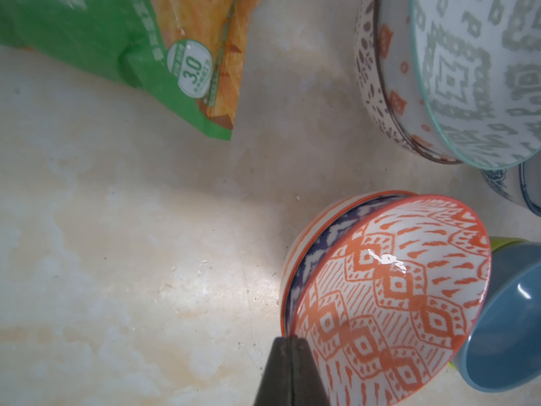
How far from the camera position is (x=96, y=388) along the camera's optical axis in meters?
0.150

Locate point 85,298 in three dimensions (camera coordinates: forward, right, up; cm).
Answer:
(13.6, -10.8, -5.2)

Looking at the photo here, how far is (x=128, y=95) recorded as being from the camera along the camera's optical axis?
120mm

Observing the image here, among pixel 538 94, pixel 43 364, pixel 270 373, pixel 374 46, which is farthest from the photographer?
pixel 43 364

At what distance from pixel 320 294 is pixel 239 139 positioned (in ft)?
0.333

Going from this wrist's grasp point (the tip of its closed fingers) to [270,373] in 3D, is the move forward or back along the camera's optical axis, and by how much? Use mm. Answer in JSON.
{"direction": "back", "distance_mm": 25}

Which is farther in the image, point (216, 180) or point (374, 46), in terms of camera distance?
point (216, 180)

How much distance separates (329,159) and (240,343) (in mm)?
145

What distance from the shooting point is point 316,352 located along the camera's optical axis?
0.443 ft

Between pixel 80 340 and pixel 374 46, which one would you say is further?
pixel 80 340

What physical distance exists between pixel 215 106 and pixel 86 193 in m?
0.083

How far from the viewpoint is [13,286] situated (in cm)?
12.5

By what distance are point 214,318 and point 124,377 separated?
0.221ft

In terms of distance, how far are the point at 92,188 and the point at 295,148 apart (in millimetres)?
116

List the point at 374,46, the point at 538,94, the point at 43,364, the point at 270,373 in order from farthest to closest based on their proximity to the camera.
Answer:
the point at 43,364
the point at 538,94
the point at 374,46
the point at 270,373

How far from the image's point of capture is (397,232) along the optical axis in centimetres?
13.2

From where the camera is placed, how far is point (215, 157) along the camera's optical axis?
13.7cm

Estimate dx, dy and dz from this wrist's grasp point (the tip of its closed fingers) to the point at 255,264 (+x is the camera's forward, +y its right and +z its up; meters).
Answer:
(0.067, -0.015, 0.013)

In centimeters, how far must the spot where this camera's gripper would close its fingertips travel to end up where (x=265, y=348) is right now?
10.4

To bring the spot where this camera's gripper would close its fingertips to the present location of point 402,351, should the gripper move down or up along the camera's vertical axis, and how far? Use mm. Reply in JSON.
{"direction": "down", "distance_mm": 34}

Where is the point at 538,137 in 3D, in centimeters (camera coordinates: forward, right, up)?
(10.7, 13.3, 3.1)

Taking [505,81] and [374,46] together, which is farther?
[505,81]

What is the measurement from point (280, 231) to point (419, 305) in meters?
0.102

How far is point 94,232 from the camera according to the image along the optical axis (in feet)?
0.426

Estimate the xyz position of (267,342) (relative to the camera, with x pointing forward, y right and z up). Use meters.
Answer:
(0.179, -0.002, -0.105)

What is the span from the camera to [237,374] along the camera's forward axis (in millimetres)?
178

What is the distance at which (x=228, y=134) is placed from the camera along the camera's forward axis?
0.112m
